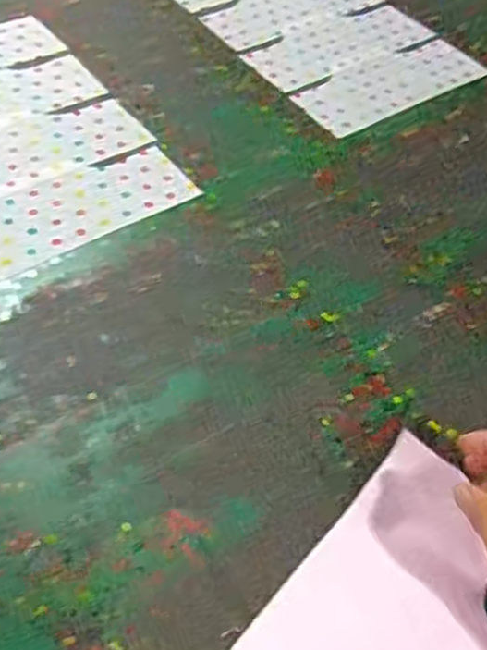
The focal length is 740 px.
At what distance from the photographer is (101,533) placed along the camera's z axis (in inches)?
23.47

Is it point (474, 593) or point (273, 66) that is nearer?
point (474, 593)

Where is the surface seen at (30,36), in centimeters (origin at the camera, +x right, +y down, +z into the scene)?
(-31.0, -42.2, 113.5)

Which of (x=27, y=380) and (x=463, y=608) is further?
(x=27, y=380)

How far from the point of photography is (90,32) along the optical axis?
1.132 m

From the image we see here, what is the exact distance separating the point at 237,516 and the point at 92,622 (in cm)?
13.5

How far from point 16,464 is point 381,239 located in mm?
463

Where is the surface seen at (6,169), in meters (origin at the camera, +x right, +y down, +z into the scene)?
(-0.282, -0.184, 0.918)

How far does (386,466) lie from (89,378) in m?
0.290

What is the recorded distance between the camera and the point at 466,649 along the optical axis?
0.531 meters

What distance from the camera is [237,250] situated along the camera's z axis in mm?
840

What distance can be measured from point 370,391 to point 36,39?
768 mm

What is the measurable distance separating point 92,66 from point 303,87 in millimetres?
295

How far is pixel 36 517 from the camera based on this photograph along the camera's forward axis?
604 mm

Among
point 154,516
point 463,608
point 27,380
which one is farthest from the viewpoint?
point 27,380

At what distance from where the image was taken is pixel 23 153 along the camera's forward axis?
94.3 centimetres

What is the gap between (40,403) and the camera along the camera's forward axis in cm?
68.0

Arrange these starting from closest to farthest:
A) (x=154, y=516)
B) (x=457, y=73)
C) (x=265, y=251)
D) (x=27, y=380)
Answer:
1. (x=154, y=516)
2. (x=27, y=380)
3. (x=265, y=251)
4. (x=457, y=73)

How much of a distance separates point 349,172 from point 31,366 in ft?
1.508

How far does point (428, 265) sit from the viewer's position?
81.0 cm

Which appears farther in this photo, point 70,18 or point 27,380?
point 70,18

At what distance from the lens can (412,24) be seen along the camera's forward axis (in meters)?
1.209

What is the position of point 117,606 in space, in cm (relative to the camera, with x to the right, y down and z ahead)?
(-9.5, 21.3, 55.6)
